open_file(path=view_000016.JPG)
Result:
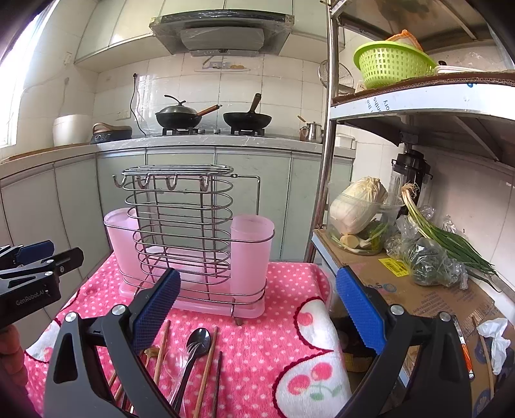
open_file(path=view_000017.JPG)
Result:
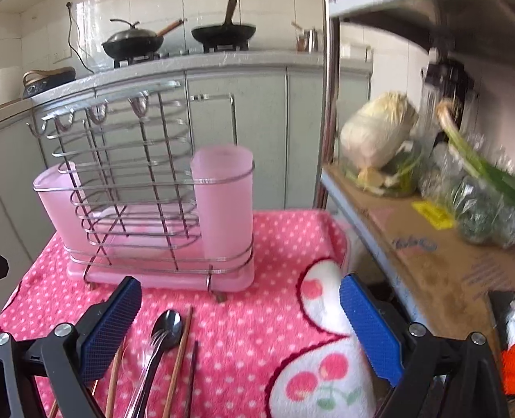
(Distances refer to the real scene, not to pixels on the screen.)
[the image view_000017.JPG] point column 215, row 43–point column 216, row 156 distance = 106.7cm
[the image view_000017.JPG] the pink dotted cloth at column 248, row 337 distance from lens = 25.1cm
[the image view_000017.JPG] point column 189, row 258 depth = 27.5cm
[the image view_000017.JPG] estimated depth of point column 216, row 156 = 23.5cm
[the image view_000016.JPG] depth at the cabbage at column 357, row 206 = 45.6cm
